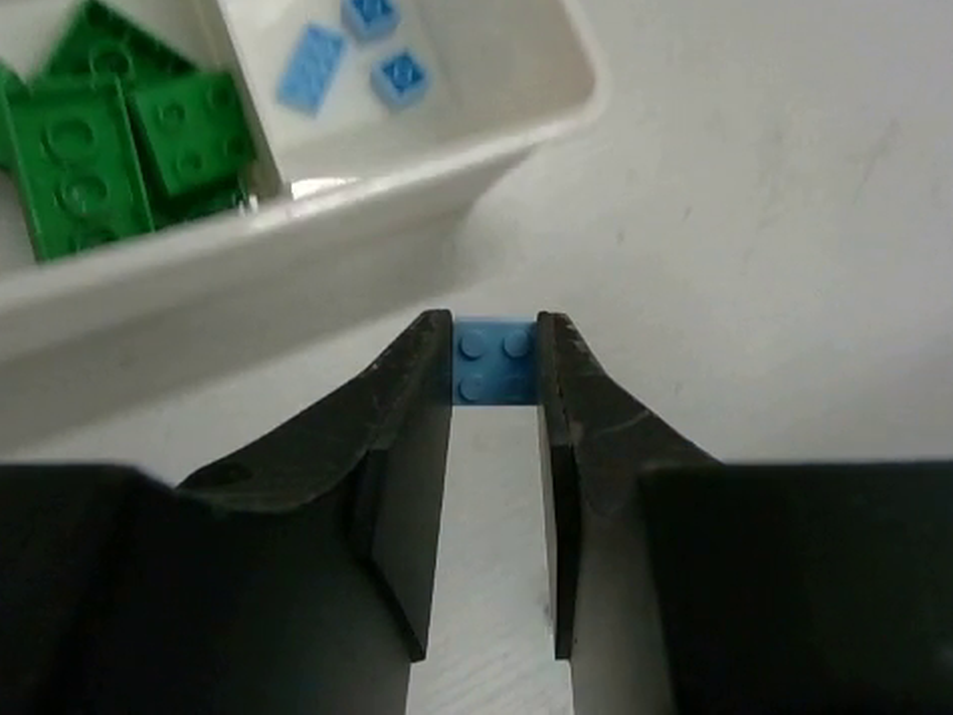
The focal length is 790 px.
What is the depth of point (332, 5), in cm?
29.6
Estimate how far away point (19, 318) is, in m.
0.18
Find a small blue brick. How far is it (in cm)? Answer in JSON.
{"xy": [495, 364], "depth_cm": 14.7}
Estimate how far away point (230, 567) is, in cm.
4.3
